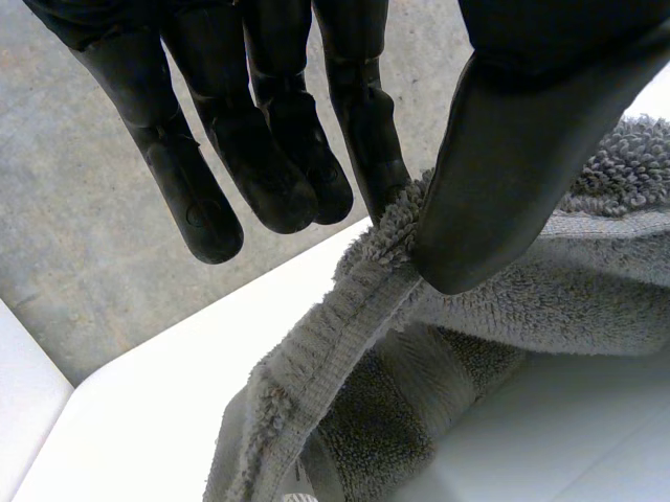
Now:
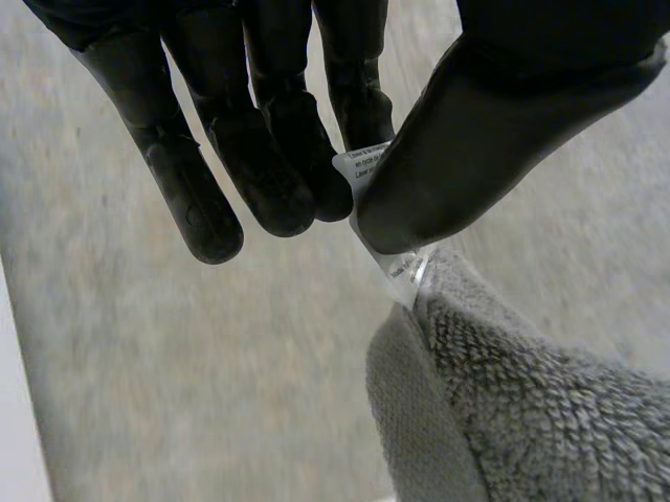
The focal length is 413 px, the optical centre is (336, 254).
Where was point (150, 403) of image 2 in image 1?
[63, 220]
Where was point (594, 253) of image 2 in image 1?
[437, 29]
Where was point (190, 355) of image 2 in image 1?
[85, 173]
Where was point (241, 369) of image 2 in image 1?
[137, 178]
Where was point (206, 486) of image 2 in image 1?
[137, 276]
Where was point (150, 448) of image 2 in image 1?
[77, 256]
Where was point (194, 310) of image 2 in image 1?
[75, 132]
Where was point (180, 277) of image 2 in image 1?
[50, 102]
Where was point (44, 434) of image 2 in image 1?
out of view
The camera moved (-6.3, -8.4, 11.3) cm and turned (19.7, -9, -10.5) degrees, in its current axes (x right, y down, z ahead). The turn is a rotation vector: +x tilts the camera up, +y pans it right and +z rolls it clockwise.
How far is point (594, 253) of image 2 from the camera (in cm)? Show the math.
Match in image 1: (437, 29)
Lens distortion: small
Corrected for the turn = (437, 29) rotated by (-19.7, 9, 10.5) degrees = (519, 208)
Disparity in x = 519 - 594 = -75 px
Pixels from centre = 519 - 336 = 183 px
Depth = (focal length × move right - pixels from centre × move ahead) / disparity = (413 × (-6.3) - 183 × 11.3) / (-75) = (-2601.9 - 2067.9) / (-75) = -4669.8 / (-75) = 62.3 cm
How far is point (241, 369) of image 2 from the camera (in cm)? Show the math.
Match in image 1: (137, 178)
Lens distortion: small
Corrected for the turn = (137, 178) rotated by (-19.7, 9, 10.5) degrees = (218, 294)
Disparity in y = 294 - 369 = -75 px
Pixels from centre = 294 - 254 = 40 px
Depth = (focal length × move down - pixels from centre × move ahead) / disparity = (413 × (-8.4) - 40 × 11.3) / (-75) = (-3469.2 - 452) / (-75) = -3921.2 / (-75) = 52.3 cm
